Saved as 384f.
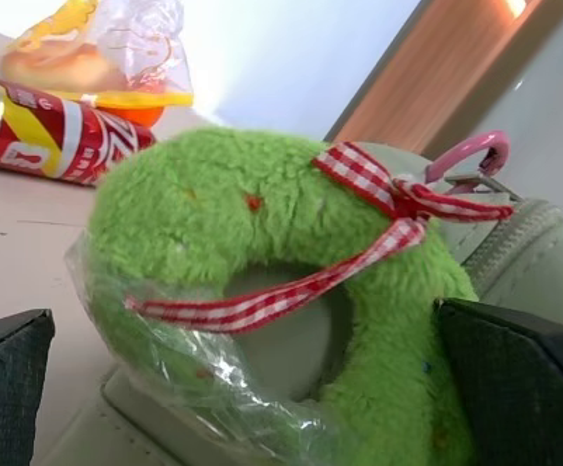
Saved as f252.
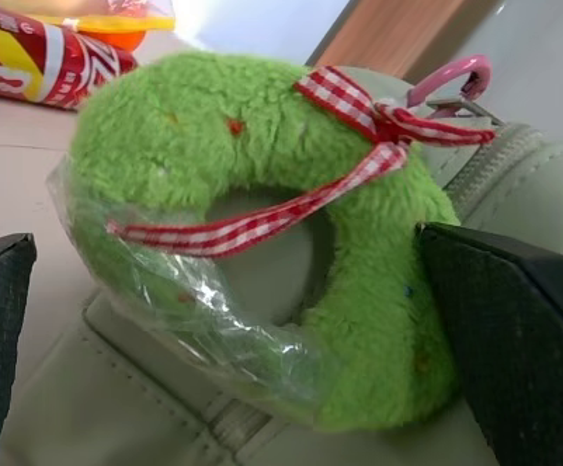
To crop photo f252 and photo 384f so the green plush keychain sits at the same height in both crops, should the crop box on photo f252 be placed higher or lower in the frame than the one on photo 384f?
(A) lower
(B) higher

B

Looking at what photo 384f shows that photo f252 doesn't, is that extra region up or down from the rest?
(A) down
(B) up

B

